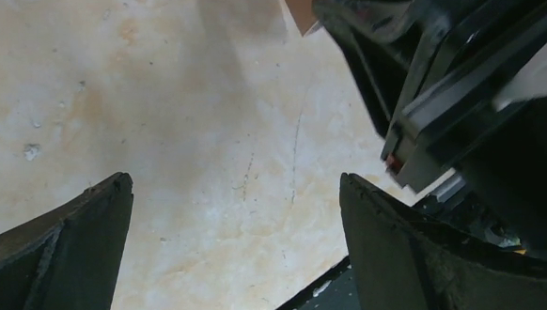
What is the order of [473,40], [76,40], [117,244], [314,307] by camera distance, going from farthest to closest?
[314,307]
[76,40]
[117,244]
[473,40]

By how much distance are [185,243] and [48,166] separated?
0.092 meters

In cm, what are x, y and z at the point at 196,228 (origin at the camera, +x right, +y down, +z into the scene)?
(-4.8, 4.6, 25.3)

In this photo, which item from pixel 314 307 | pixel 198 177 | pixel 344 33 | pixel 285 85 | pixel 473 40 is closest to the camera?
pixel 473 40

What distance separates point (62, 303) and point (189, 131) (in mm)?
166

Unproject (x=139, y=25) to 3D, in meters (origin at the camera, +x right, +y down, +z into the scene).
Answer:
(-0.078, -0.075, 0.226)

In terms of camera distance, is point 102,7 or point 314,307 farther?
point 314,307

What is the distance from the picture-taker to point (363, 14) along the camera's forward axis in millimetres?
153

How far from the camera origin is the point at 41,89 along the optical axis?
19.9 cm

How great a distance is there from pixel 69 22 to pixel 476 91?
7.79 inches

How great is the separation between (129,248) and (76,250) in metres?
0.142

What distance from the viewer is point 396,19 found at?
135mm

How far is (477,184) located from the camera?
0.429ft

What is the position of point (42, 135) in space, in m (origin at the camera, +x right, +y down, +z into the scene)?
(-0.121, -0.010, 0.201)

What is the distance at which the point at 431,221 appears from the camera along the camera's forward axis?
105 millimetres

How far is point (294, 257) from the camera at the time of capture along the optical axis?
0.296 meters

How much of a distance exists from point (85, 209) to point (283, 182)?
0.634 feet

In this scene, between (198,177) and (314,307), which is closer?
(198,177)

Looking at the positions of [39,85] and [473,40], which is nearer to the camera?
[473,40]

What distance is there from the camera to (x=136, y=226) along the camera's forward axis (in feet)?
0.760

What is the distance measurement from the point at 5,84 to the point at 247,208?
160 mm

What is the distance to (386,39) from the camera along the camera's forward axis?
132 millimetres

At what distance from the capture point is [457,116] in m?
0.100
